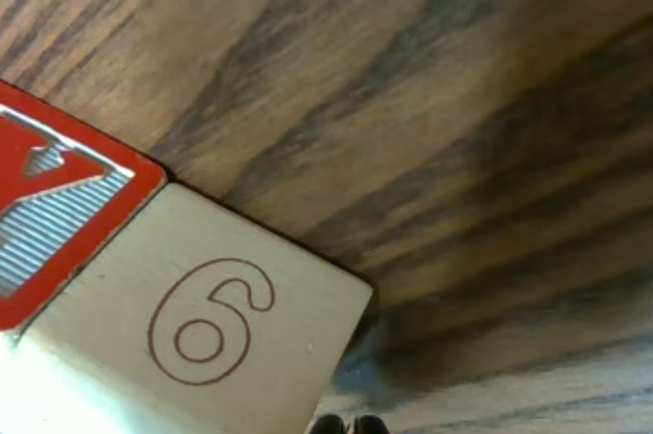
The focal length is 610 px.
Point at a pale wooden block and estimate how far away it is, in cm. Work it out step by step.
Location: (180, 351)
Endpoints: (66, 289), (304, 424)
Span in pixels = √((304 - 66)² + (424 - 289)²) = 274 px
Actual span ≈ 3.0 cm
Depth = focal length × actual span / span in pixels = 610 × 3.0 / 274 = 6.7 cm
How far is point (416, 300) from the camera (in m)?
0.08
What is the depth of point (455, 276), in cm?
7.2
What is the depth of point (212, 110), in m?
0.07
